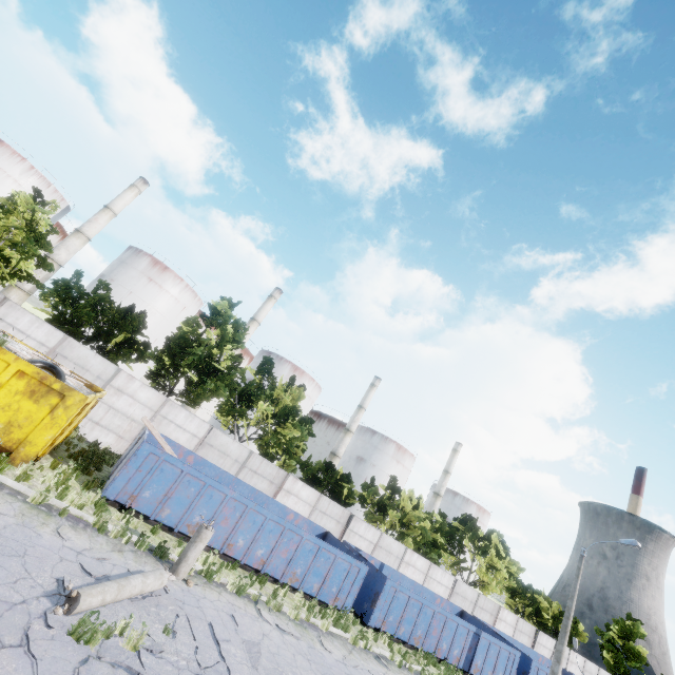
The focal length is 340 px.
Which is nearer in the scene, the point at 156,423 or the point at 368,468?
the point at 156,423

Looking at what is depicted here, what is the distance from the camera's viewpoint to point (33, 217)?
1856cm

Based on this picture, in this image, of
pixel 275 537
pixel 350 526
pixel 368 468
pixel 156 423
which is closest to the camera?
pixel 275 537

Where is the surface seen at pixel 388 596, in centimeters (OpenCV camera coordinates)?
(248, 1255, 1636)

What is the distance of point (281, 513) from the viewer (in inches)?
731

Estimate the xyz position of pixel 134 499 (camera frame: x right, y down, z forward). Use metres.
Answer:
(-7.19, 5.73, 11.95)

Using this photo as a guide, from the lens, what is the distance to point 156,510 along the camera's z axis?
12188mm

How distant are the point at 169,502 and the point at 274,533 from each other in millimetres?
4476

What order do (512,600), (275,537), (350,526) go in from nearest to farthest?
(275,537), (350,526), (512,600)

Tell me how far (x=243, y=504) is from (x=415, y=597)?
10.5 m

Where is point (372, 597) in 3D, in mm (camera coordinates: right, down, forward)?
(1706, 12554, 16297)

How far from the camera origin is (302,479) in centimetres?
2900

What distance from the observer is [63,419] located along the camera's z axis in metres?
11.0

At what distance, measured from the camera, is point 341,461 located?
2530 inches

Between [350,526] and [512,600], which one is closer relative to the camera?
[350,526]

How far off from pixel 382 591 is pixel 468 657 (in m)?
7.48

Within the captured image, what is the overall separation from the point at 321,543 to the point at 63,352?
51.3ft

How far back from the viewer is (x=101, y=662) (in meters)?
5.77

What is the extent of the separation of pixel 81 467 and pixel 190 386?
30.6 feet

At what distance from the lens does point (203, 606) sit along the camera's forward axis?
9258 mm

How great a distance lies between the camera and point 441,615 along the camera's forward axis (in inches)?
698

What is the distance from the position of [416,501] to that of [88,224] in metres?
50.5

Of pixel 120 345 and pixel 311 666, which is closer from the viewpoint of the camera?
pixel 311 666
